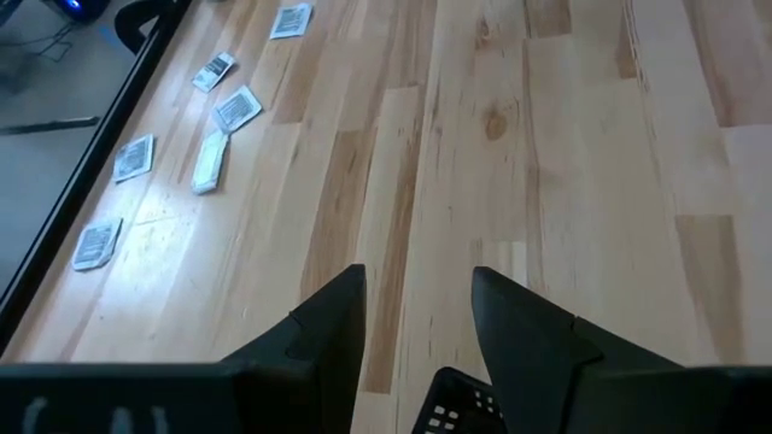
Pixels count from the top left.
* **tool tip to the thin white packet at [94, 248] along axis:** 0.279 metres.
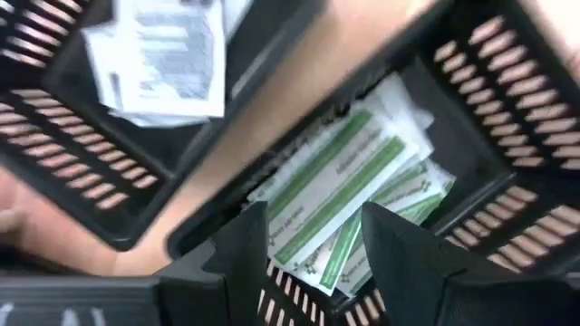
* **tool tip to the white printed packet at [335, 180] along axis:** 0.038 metres.
